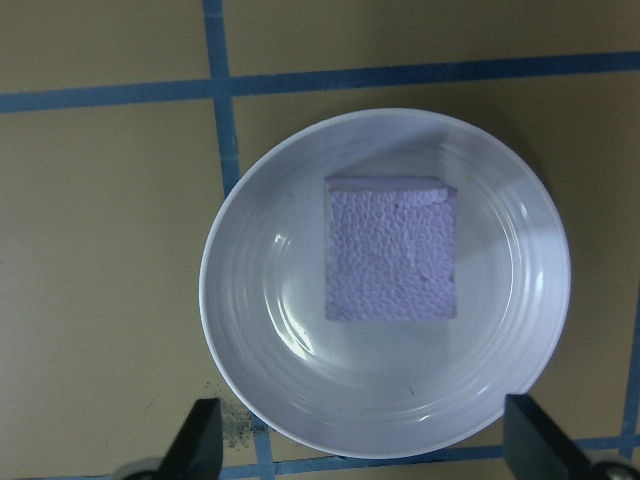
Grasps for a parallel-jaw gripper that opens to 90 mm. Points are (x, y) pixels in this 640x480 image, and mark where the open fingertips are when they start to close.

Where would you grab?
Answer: [[301, 239], [460, 237]]

